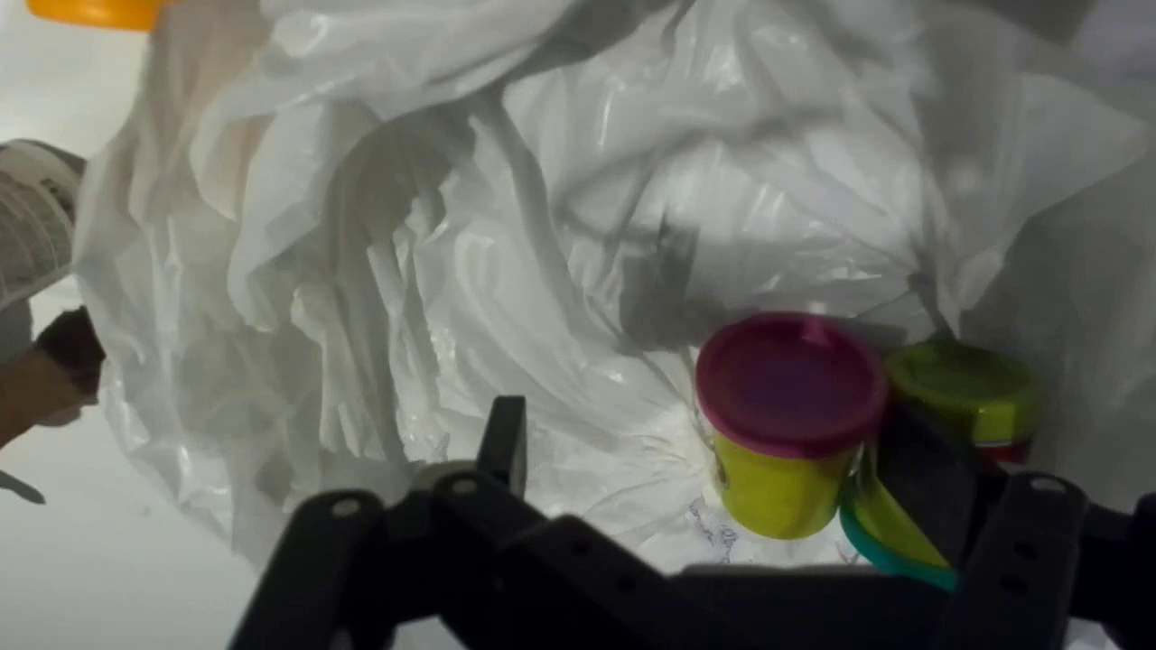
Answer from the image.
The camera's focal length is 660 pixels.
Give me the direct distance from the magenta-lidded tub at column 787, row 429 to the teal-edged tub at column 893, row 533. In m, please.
approximately 0.048 metres
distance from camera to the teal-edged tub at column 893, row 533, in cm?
approximately 18.7 centimetres
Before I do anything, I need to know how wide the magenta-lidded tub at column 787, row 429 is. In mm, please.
approximately 47 millimetres
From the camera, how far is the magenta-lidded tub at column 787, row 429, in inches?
approximately 6.9 inches
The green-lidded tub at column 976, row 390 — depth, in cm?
approximately 17.6 centimetres
